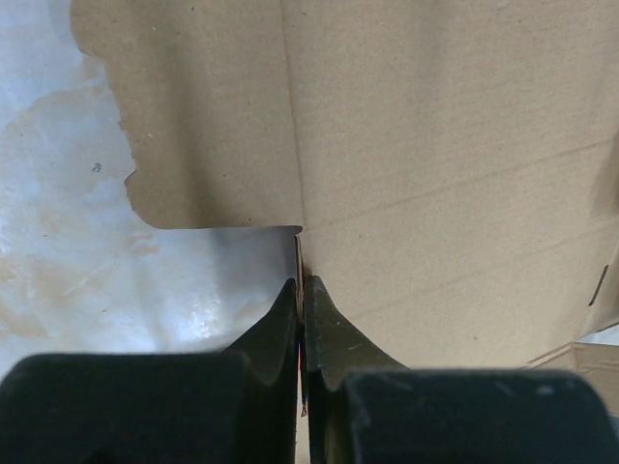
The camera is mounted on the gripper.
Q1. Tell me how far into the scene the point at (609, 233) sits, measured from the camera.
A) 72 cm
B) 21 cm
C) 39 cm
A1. B

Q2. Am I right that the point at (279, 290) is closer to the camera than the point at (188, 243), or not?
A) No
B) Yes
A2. A

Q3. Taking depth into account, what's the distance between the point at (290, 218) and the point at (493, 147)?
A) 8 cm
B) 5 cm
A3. A

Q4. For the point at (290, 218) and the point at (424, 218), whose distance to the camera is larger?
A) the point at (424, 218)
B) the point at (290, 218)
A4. A

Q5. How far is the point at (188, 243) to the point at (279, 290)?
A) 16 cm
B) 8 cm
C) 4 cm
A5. C

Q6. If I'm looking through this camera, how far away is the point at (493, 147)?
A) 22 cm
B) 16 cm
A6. B

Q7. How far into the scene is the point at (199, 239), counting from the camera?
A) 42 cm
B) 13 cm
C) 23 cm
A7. B

